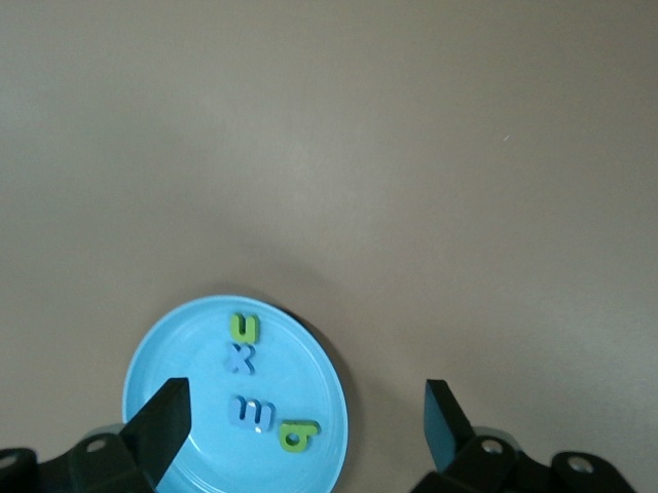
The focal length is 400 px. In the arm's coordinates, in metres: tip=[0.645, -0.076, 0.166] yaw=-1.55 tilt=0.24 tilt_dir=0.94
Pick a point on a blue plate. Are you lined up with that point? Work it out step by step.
Blue plate: at (268, 431)
Where the gripper would land: (359, 336)
Error right in the image ≈ -0.079 m
Error up in the image ≈ -0.081 m
Image right, in the arm's axes = (cos(yaw), sin(yaw)) = (cos(-1.55), sin(-1.55)) = (0.021, -1.000)
Image up, in the arm's axes = (-sin(yaw), cos(yaw)) = (1.000, 0.021)
Move = error right · image right + error up · image up = -0.079 · (0.021, -1.000) + (-0.081) · (1.000, 0.021) = (-0.083, 0.077) m
Goal = tip + move = (0.645, -0.076) + (-0.083, 0.077) = (0.562, 0.001) m
Distance to move = √((-0.083)² + 0.077²) = 0.113 m
Lined up (within 0.02 m)? 0.113 ≥ 0.02, so no
